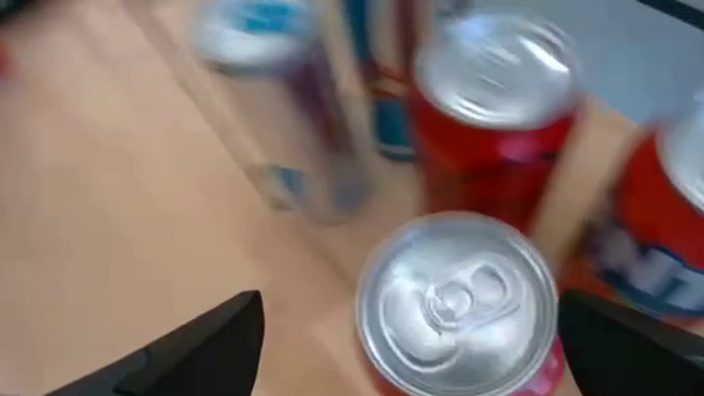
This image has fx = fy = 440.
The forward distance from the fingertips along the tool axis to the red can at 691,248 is 0.02 metres.
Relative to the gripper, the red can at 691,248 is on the right.
